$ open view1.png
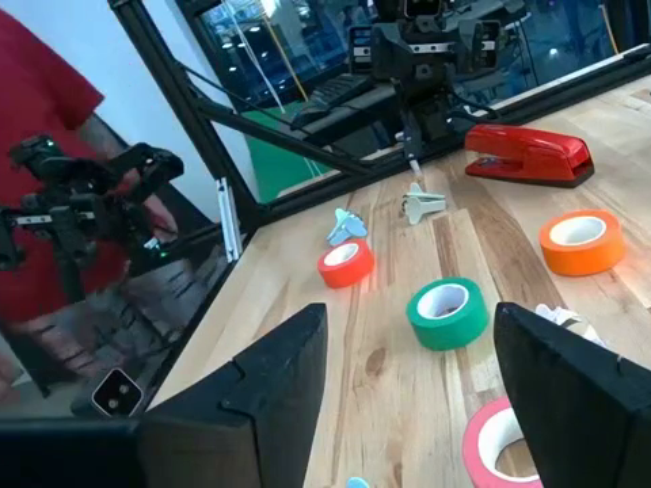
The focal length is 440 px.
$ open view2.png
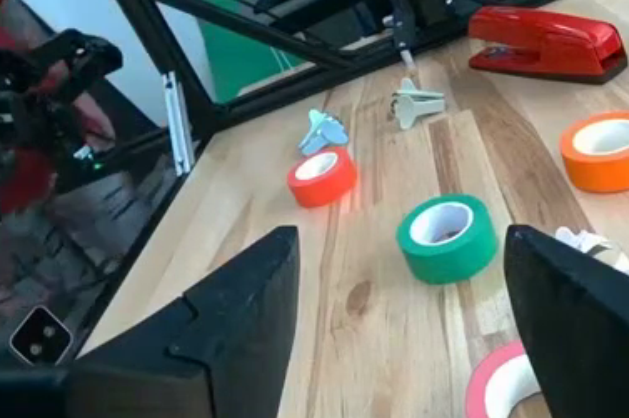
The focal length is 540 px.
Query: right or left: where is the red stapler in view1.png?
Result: right
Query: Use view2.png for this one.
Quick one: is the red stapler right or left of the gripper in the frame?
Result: right
